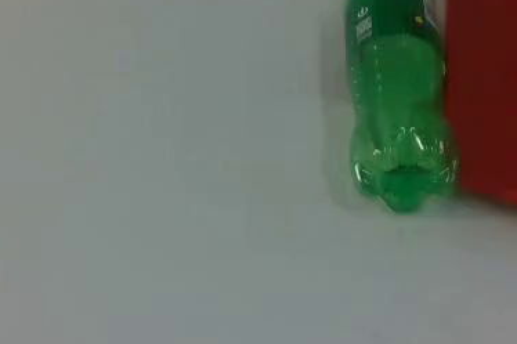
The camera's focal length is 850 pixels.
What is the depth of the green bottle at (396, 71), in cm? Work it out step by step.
True span ≈ 5.7 cm
Edges: (350, 73), (444, 69)
Span in the image = √((444 - 350)² + (73 - 69)²) = 94 px
Depth = focal length × true span / span in the image = 850 × 5.7 / 94 = 51.5 cm
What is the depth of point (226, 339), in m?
0.457
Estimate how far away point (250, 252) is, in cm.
49.4
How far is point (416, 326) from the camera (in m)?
0.458
